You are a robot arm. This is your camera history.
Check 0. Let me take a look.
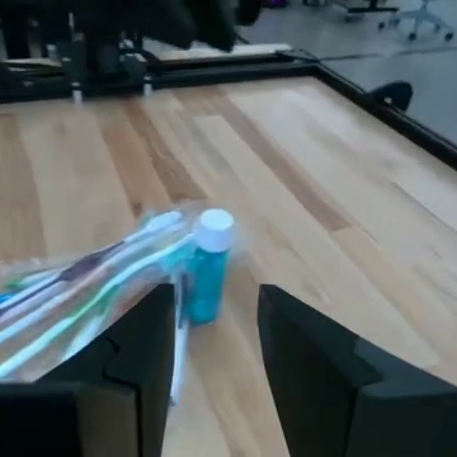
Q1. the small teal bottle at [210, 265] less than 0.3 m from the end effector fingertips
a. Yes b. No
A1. a.

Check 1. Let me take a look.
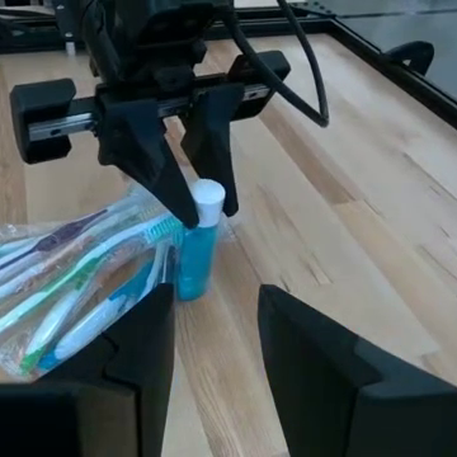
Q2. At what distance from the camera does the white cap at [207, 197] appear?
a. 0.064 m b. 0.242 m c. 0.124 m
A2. b.

